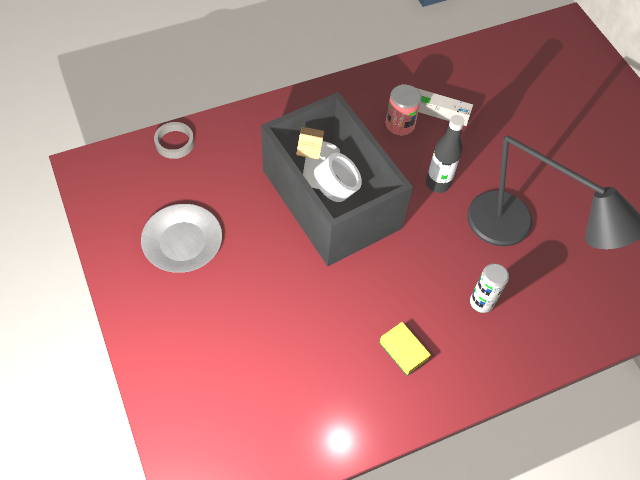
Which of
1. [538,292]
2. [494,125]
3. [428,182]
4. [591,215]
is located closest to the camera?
[591,215]

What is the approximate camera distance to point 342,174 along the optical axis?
165.5cm

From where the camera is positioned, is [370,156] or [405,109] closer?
[370,156]

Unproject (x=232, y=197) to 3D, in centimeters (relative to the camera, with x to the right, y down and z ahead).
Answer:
(-20.4, -9.9, 174.1)

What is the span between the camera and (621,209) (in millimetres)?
1394

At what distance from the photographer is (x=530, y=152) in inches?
59.32

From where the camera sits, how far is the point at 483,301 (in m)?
1.57

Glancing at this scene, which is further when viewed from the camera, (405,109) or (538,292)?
(405,109)

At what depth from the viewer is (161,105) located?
290.2 cm

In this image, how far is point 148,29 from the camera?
3106 millimetres

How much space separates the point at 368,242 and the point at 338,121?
295mm

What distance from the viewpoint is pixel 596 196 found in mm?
1412

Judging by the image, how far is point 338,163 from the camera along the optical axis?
5.377ft

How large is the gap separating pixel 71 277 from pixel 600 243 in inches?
69.05

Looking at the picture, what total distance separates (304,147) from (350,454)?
0.66 metres

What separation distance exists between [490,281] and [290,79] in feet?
5.66

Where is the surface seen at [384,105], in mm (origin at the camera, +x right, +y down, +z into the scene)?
(165, -343, 1902)
